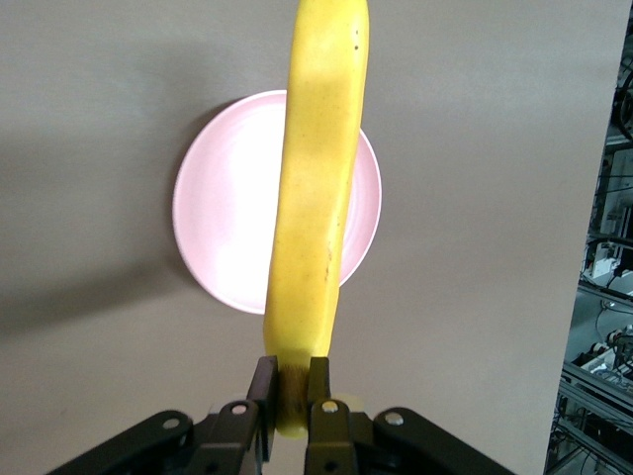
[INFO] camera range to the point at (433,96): 0.419 metres
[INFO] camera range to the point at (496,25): 0.438 metres
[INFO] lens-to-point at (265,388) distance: 0.134 metres
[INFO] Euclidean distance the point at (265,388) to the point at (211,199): 0.213 metres
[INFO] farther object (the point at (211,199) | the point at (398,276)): The point at (398,276)
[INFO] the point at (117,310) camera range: 0.310 metres
